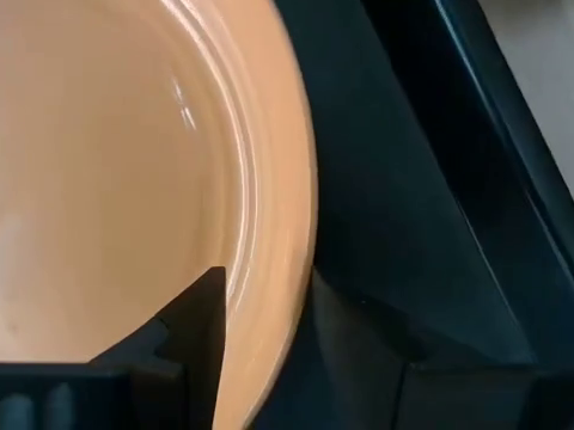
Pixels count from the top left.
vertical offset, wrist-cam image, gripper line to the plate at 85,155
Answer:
up by 2.7 centimeters
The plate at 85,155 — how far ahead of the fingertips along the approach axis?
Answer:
5.3 centimeters
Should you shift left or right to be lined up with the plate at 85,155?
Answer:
left
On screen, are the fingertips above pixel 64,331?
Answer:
yes
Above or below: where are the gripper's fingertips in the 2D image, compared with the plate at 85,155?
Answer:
below
